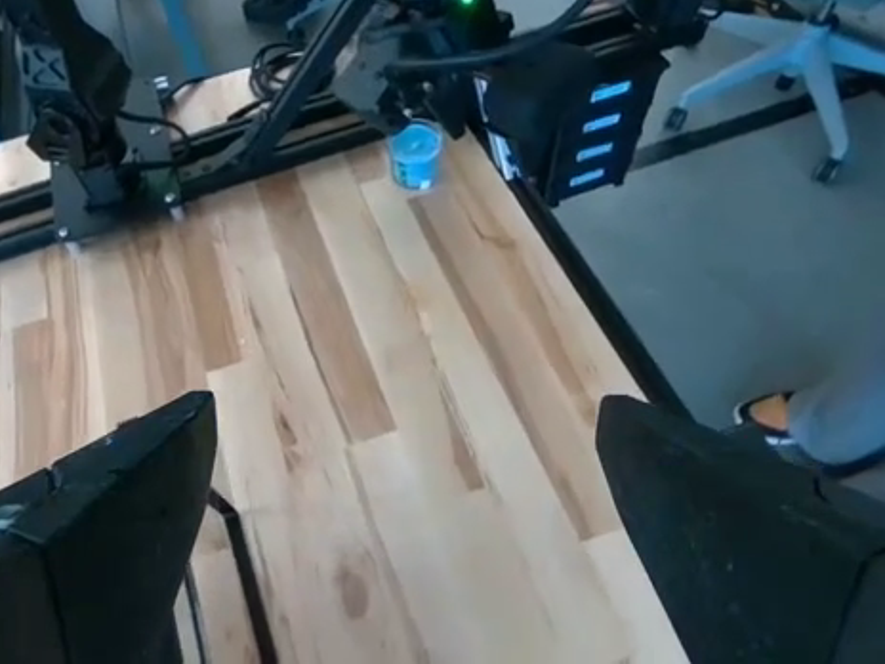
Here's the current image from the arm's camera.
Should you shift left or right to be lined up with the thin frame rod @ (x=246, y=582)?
left
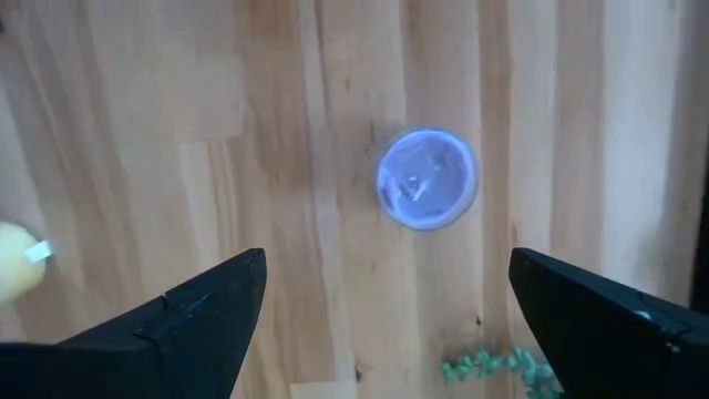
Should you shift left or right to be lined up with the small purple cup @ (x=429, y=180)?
right
